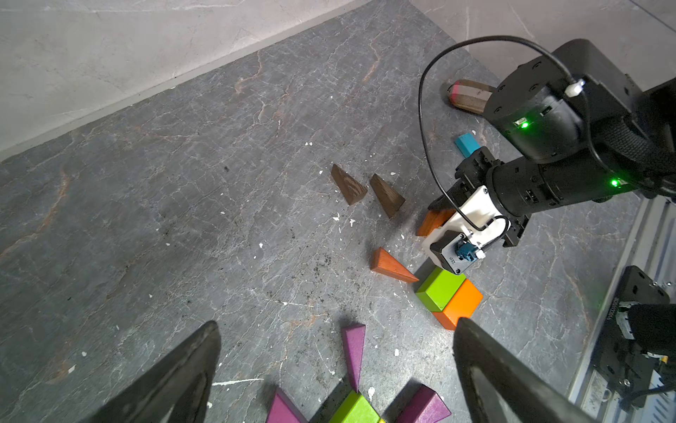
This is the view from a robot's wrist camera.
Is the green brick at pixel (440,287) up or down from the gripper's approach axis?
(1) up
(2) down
2
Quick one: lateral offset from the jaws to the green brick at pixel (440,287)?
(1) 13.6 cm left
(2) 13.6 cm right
2
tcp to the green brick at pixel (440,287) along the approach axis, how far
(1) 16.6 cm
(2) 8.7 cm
1
